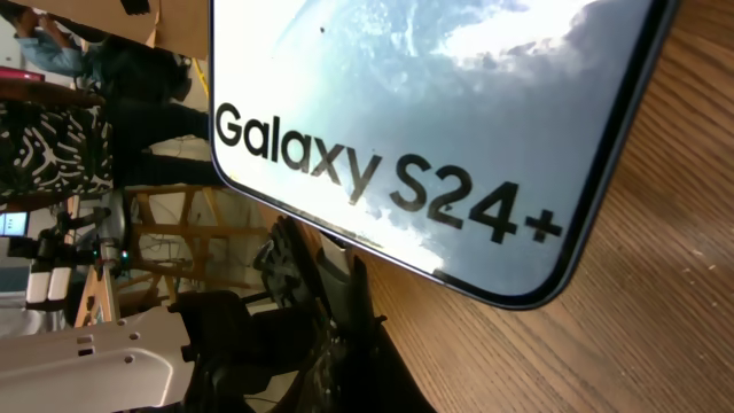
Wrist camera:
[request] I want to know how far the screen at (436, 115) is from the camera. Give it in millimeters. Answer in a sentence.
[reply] The screen at (436, 115) sits 54 millimeters from the camera.
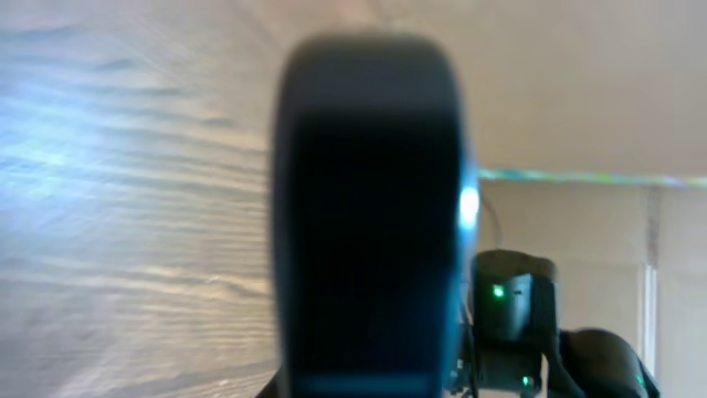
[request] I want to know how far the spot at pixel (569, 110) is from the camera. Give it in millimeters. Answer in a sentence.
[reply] The spot at pixel (569, 110) sits 664 millimeters from the camera.
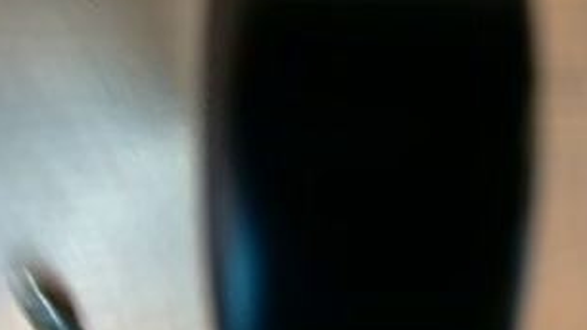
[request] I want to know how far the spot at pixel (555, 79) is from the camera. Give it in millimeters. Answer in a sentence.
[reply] The spot at pixel (555, 79) sits 211 millimeters from the camera.
